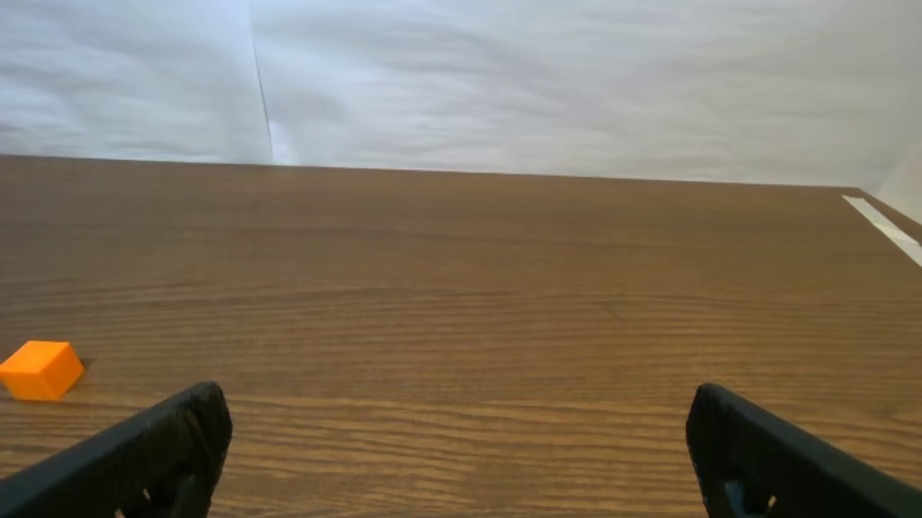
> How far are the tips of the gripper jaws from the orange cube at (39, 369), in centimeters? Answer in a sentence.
From the fingertips, the distance to the orange cube at (39, 369) comes to 31.7 cm.
